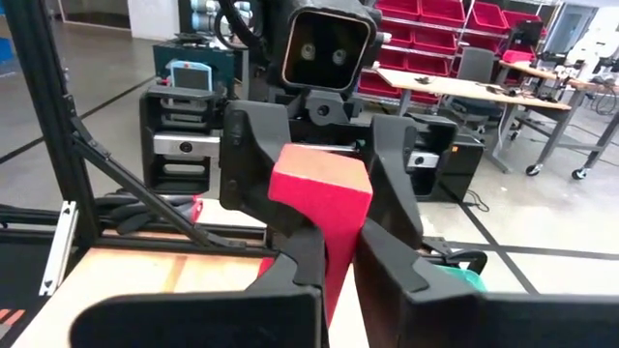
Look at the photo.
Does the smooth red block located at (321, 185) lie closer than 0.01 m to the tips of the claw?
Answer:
No.
